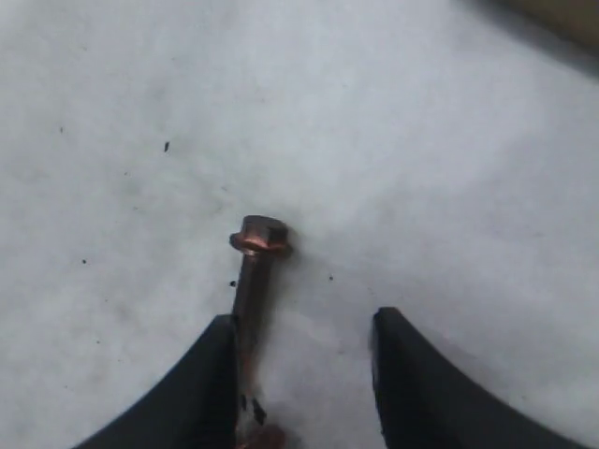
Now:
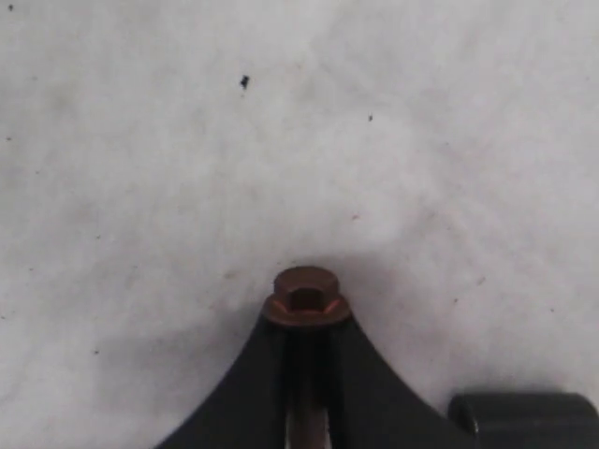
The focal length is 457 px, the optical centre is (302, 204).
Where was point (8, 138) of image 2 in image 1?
[97, 344]
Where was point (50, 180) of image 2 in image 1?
[122, 362]
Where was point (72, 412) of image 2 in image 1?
out of view
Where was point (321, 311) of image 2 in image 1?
moved
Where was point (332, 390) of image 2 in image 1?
on the gripper
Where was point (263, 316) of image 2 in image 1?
on the gripper
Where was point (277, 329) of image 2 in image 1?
on the gripper
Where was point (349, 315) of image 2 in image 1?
on the gripper
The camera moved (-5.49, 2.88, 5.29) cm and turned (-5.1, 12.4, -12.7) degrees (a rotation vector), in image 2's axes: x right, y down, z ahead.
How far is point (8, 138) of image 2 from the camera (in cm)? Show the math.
Same point in image 1: (97, 344)
Lens distortion: small
With the camera's turn undone = (97, 344) rotated by (5.1, -12.4, 12.7) degrees = (-56, 252)
Disparity in y = 252 - 138 = 114 px
Pixels from centre = 252 - 204 = 48 px
Depth = (focal length * move down - pixels from centre * move ahead) / disparity = (457 * 2.88 - 48 * 5.29) / 114 = (1316.16 - 253.92) / 114 = 1062.24 / 114 = 9.3 cm
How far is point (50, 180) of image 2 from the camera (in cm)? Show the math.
Same point in image 1: (122, 362)
Lens distortion: small
With the camera's turn undone = (122, 362) rotated by (5.1, -12.4, 12.7) degrees = (-29, 276)
Disparity in y = 276 - 180 = 96 px
Pixels from centre = 276 - 204 = 72 px
Depth = (focal length * move down - pixels from centre * move ahead) / disparity = (457 * 2.88 - 72 * 5.29) / 96 = (1316.16 - 380.88) / 96 = 935.28 / 96 = 9.7 cm
